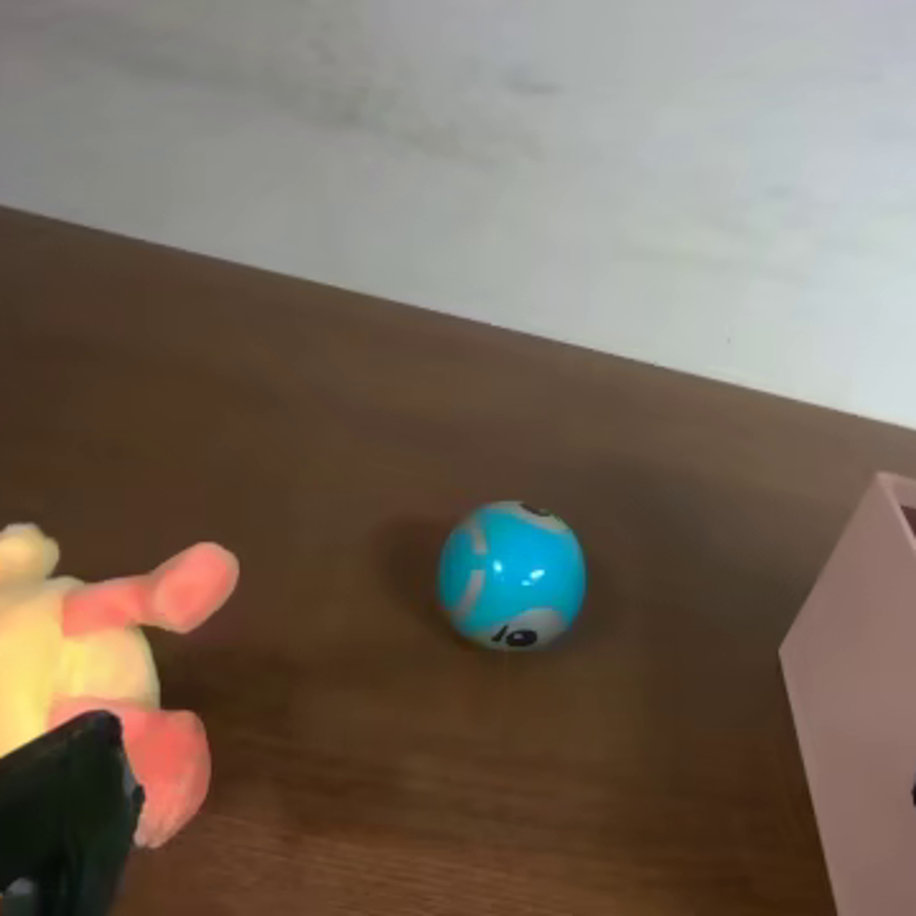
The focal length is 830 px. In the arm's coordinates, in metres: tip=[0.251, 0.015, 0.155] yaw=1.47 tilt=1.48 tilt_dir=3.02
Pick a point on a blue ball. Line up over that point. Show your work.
Blue ball: at (512, 555)
Going straight down, the gripper lands: below the image
Offset right in the image ≈ 0.020 m
Offset up in the image ≈ 0.184 m
Image right, in the arm's axes = (cos(yaw), sin(yaw)) = (cos(1.47), sin(1.47)) = (0.101, 0.995)
Image up, in the arm's axes = (-sin(yaw), cos(yaw)) = (-0.995, 0.101)
Move = offset right · image right + offset up · image up = 0.020 · (0.101, 0.995) + 0.184 · (-0.995, 0.101) = (-0.181, 0.038) m
Target = tip + move = (0.251, 0.015) + (-0.181, 0.038) = (0.070, 0.053) m
Length of the move = √((-0.181)² + 0.038²) = 0.185 m
Lined up before the move (within 0.02 m)? 0.185 ≥ 0.02, so no
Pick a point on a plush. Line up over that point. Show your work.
Plush: at (13, 650)
Going straight down, the gripper lands: below the image
Offset right in the image ≈ -0.112 m
Offset up in the image ≈ 0.090 m
Image right, in the arm's axes = (cos(yaw), sin(yaw)) = (cos(1.47), sin(1.47)) = (0.101, 0.995)
Image up, in the arm's axes = (-sin(yaw), cos(yaw)) = (-0.995, 0.101)
Move = offset right · image right + offset up · image up = -0.112 · (0.101, 0.995) + 0.090 · (-0.995, 0.101) = (-0.101, -0.102) m
Target = tip + move = (0.251, 0.015) + (-0.101, -0.102) = (0.150, -0.087) m
Length of the move = √((-0.101)² + (-0.102)²) = 0.144 m
Lined up before the move (within 0.02 m)? 0.144 ≥ 0.02, so no
